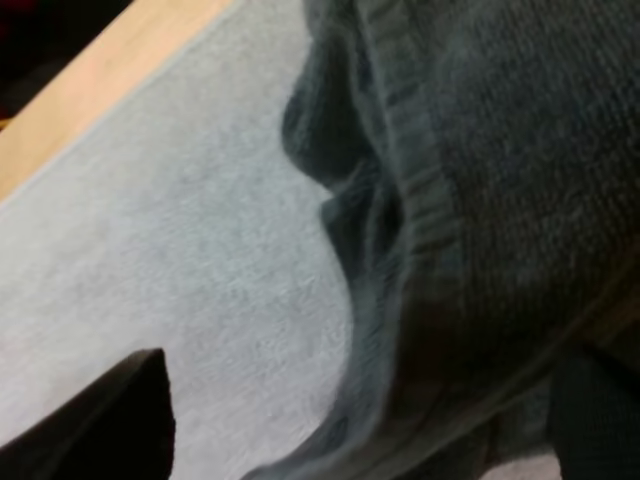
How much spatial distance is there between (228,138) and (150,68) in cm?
7.9

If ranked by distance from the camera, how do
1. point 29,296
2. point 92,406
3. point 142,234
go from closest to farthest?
point 92,406
point 142,234
point 29,296

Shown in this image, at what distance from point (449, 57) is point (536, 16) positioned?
26 millimetres

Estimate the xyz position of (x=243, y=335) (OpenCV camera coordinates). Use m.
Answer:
(-0.037, 0.038, 0.271)

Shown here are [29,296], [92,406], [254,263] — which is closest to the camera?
[92,406]

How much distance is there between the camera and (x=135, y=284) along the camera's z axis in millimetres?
319

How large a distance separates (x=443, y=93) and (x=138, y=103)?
0.215 metres

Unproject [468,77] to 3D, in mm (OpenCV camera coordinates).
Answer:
(40, -48, 171)

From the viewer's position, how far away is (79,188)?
359mm

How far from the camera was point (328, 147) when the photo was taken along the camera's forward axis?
237mm

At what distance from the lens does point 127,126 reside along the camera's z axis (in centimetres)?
34.0

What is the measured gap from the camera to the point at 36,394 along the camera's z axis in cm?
35.9

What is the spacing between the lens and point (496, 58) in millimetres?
167

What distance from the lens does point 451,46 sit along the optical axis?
178mm

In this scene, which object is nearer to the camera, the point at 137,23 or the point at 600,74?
the point at 600,74

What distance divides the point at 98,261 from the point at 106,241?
0.012 meters

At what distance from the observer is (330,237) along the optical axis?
24.2 cm

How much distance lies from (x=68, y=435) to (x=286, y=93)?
219mm

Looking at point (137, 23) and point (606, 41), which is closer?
point (606, 41)

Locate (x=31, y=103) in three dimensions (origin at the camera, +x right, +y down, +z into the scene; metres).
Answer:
(-0.194, -0.096, 0.403)

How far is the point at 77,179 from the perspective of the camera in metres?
0.362

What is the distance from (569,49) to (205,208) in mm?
188

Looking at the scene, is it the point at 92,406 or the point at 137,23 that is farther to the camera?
the point at 137,23
